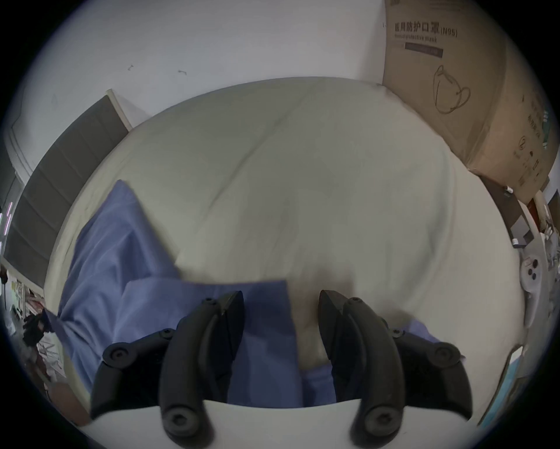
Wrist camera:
Please report the distance between the lens and the point at [362, 184].
(a) 6 inches
(b) 2 inches
(c) 1 inch
(d) 3 inches
a
Find the depth of the point at [261, 191].
(a) 4 inches
(b) 7 inches
b
Pick the farther one: the point at [156, 165] or the point at [320, 183].
(a) the point at [156, 165]
(b) the point at [320, 183]
a
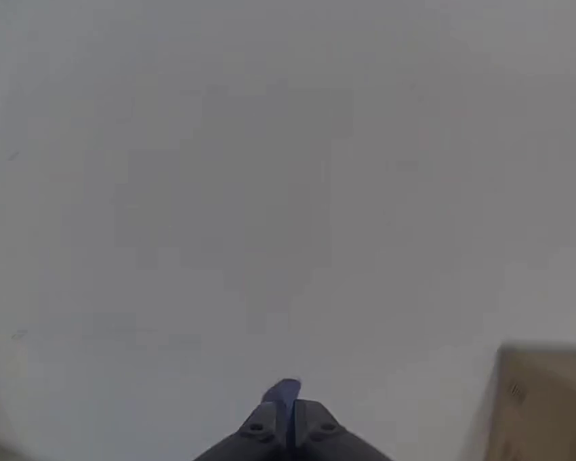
Please report the distance between the lens and the point at [383, 361].
(a) 20 inches
(b) 31 inches
(c) 74 inches
(d) 48 inches
b
Find the depth of the point at [503, 457].
(a) 25 inches
(b) 51 inches
(c) 12 inches
(d) 6 inches
a
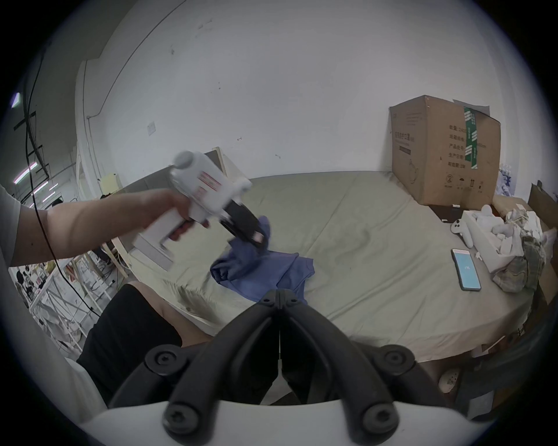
Please report the distance between the lens and the point at [281, 188].
(a) 88 inches
(b) 42 inches
(c) 61 inches
(d) 126 inches
b
Find the depth of the point at [144, 173].
(a) 59 inches
(b) 84 inches
(c) 118 inches
b
